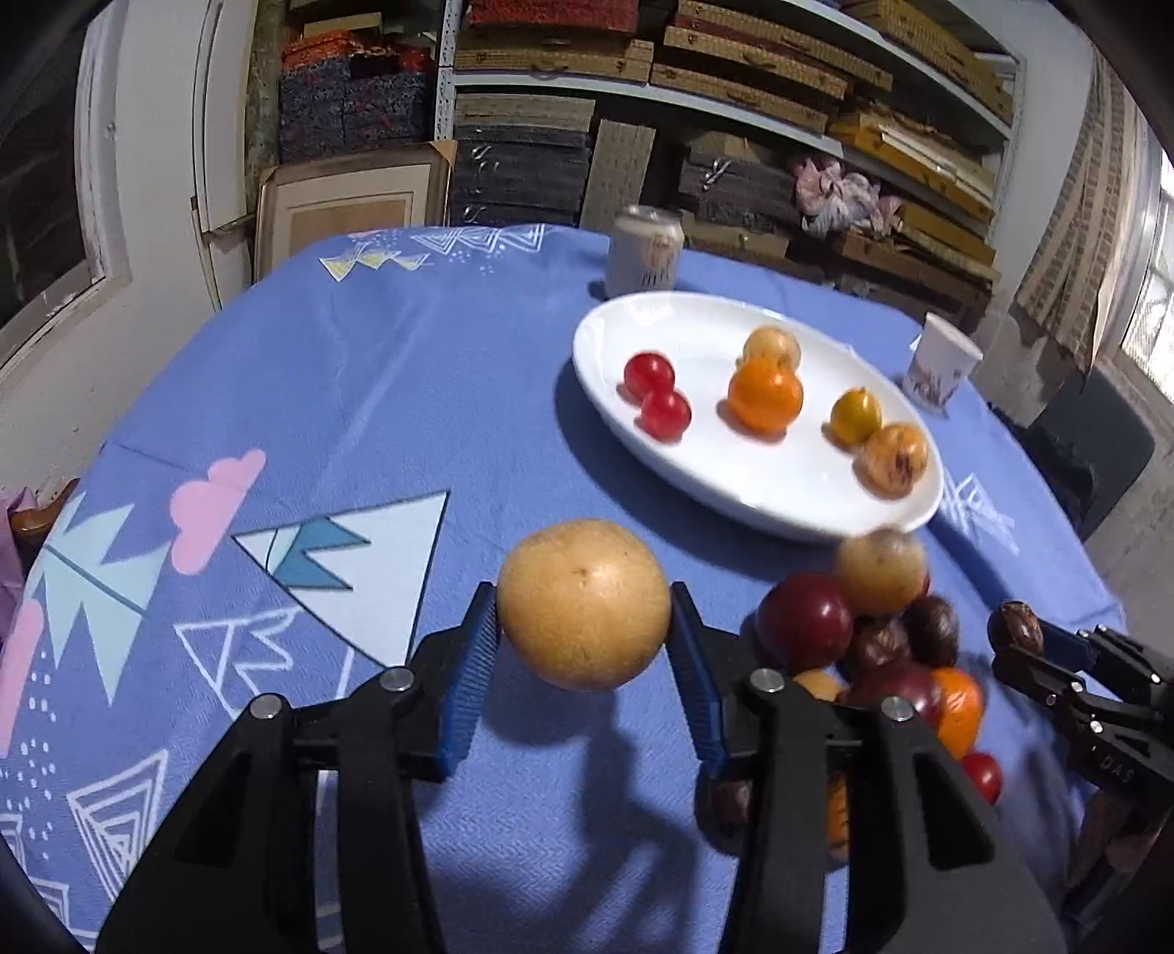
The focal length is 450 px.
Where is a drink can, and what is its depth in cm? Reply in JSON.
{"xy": [646, 246], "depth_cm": 33.9}
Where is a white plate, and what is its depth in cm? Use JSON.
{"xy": [797, 488], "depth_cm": 23.1}
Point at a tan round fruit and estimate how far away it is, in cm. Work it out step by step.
Pixel: (580, 588)
Edge pixels: (497, 605), (669, 605)
Span in pixels = 669 - 497 = 172 px
Physical span ≈ 4.4 cm
Distance = focal length · physical span / span in pixels = 450 · 4.4 / 172 = 11.5 cm
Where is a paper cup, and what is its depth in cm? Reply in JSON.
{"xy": [947, 356], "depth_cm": 30.7}
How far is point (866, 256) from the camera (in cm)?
101.8
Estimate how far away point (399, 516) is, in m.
0.19
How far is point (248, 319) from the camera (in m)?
0.30
